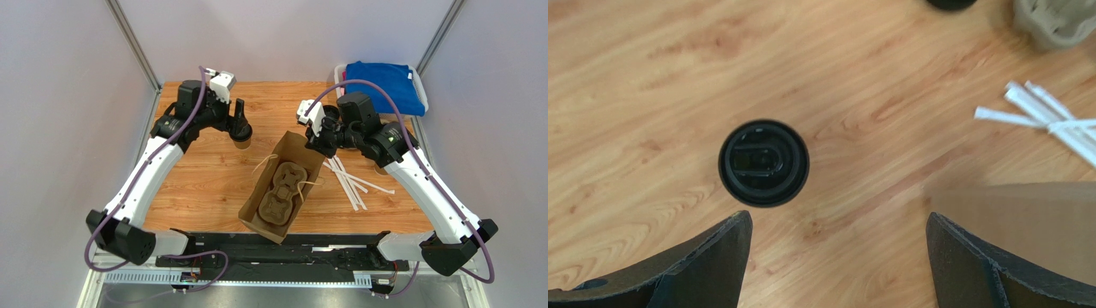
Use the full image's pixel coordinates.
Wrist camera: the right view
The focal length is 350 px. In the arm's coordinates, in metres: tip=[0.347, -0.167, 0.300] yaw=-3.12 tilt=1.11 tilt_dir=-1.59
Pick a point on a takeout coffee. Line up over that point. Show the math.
Takeout coffee: at (763, 163)
Spot straight below the gripper: (821, 247)
Error right in the picture ≈ -0.060 m
Error up in the picture ≈ 0.074 m
Picture right, in the arm's axes = (cos(yaw), sin(yaw)) = (cos(-3.12), sin(-3.12)) = (-1.000, -0.022)
Picture up, in the arm's axes = (-sin(yaw), cos(yaw)) = (0.022, -1.000)
Move = error right × picture right + error up × picture up = -0.060 × (-1.000, -0.022) + 0.074 × (0.022, -1.000) = (0.062, -0.073) m
New position = tip + move = (0.347, -0.167) + (0.062, -0.073) = (0.409, -0.240) m
Distance to move = √(0.062² + (-0.073)²) = 0.096 m
Lined up to begin with (within 0.02 m)? 0.096 ≥ 0.02, so no
